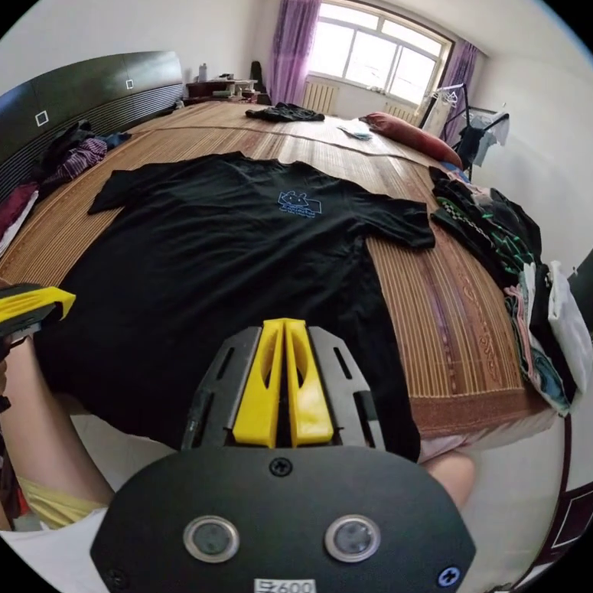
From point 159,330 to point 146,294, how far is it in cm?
8.4

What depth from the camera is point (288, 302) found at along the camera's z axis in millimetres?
401

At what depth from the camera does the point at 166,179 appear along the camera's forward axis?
57.2 centimetres

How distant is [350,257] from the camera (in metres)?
0.491

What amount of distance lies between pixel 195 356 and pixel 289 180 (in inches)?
24.43

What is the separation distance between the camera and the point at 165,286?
14.62 inches

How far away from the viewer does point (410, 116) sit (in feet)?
10.305

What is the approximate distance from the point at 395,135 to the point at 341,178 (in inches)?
43.41

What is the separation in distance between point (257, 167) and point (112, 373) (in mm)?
734

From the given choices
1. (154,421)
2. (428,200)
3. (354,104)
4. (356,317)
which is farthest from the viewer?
(354,104)

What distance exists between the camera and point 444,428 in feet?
0.968

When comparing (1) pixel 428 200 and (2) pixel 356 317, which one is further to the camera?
(1) pixel 428 200

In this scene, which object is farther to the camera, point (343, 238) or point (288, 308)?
point (343, 238)

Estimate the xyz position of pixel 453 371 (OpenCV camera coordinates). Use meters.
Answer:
(0.316, 0.149, 0.357)

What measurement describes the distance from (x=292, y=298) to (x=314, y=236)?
17.9cm

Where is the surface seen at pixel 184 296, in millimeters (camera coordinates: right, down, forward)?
(-207, 0, 366)

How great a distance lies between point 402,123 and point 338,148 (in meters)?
0.866

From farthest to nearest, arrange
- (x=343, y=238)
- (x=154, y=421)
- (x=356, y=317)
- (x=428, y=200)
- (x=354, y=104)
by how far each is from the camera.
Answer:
(x=354, y=104) → (x=428, y=200) → (x=343, y=238) → (x=356, y=317) → (x=154, y=421)

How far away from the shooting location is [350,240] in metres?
0.529

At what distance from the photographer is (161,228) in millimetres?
453

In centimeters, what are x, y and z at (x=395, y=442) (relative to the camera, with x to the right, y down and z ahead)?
(15.4, 22.3, 27.1)

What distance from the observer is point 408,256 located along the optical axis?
54.4cm

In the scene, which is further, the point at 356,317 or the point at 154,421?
the point at 356,317
